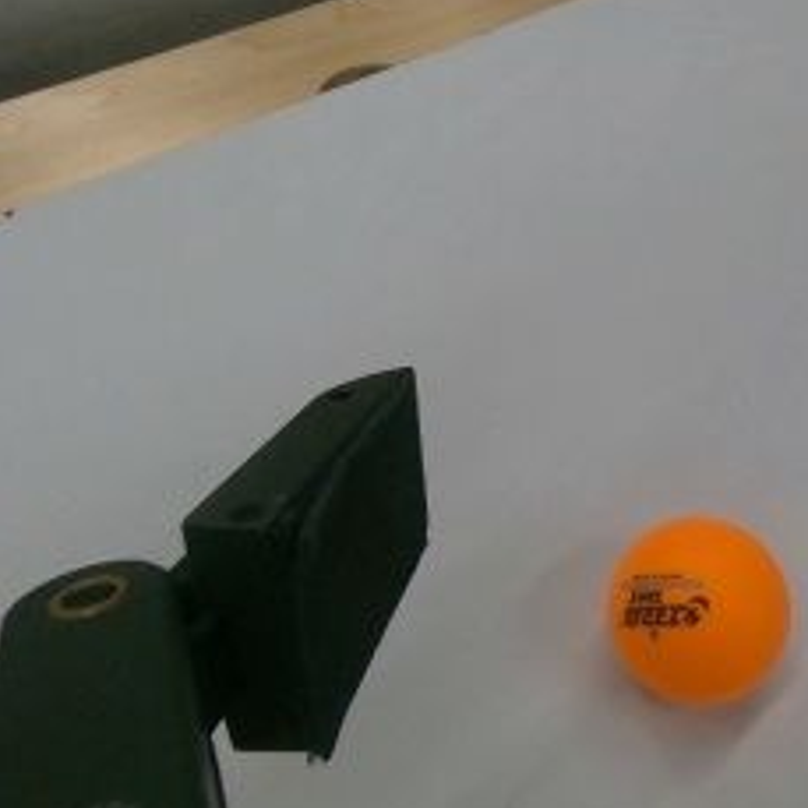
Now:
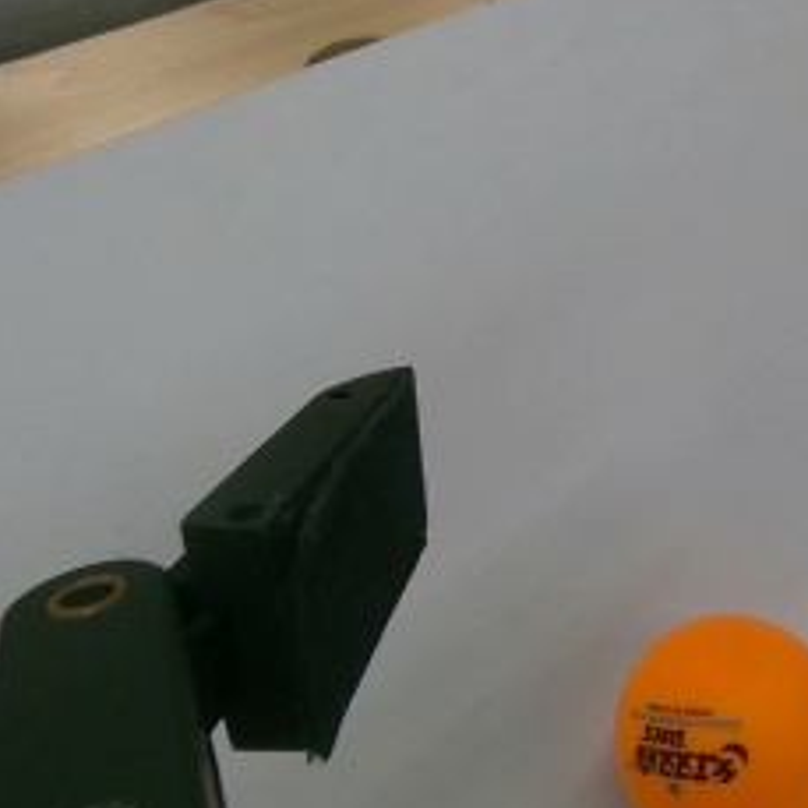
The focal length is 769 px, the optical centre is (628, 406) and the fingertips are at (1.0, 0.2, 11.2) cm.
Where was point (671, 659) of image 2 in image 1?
[651, 544]
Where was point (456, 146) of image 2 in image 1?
[460, 161]
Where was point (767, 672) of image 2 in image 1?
[724, 549]
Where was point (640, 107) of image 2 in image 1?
[621, 129]
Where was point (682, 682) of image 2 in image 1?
[660, 558]
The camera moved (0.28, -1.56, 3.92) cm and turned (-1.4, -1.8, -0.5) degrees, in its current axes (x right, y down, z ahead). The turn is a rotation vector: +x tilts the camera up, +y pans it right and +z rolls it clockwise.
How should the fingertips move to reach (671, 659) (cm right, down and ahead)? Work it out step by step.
Match in image 1: (651, 544)
Lens distortion: small
Corrected for the turn = (651, 544) rotated by (1.4, 1.8, 0.5) degrees = (674, 525)
Parallax in y = 525 - 659 = -134 px
Pixels from centre = 525 - 406 = 119 px
Depth = (focal length · move down - pixels from centre · move ahead) / parallax = (769 · (-1.56) - 119 · 3.92) / (-134) = (-1199.64 - 466.48) / (-134) = -1666.12 / (-134) = 12.4 cm
Right of the camera = (x - centre x) · depth / focal length = (671 - 628) · 12.4 / 769 = 0.7 cm
Down from the camera = (y - centre y) · depth / focal length = (659 - 406) · 12.4 / 769 = 4.1 cm
From the fingertips = (right, down, depth) - fingertips = (0.7, 4.1, 12.4) - (1.0, 0.2, 11.2) = (-0.3, 3.9, 1.2) cm
Is that point where the fingertips would close? no
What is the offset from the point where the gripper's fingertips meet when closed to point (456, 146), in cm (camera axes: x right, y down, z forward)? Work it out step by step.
Match in image 1: (460, 161)
Lens distortion: small
Corrected for the turn = (460, 161) rotated by (1.4, 1.8, 0.5) degrees = (486, 140)
Parallax in x = 486 - 456 = 30 px
Pixels from centre = 486 - 628 = -142 px
Depth = (focal length · move right - pixels from centre · move ahead) / parallax = (769 · 0.28 - (-142) · 3.92) / 30 = (215.32 - (-556.64)) / 30 = 771.96 / 30 = 25.7 cm
Right of the camera = (x - centre x) · depth / focal length = (456 - 628) · 25.7 / 769 = -5.7 cm
Down from the camera = (y - centre y) · depth / focal length = (146 - 406) · 25.7 / 769 = -8.7 cm
From the fingertips = (right, down, depth) - fingertips = (-5.7, -8.7, 25.7) - (1.0, 0.2, 11.2) = (-6.7, -8.9, 14.5) cm
Is that point where the fingertips would close? no
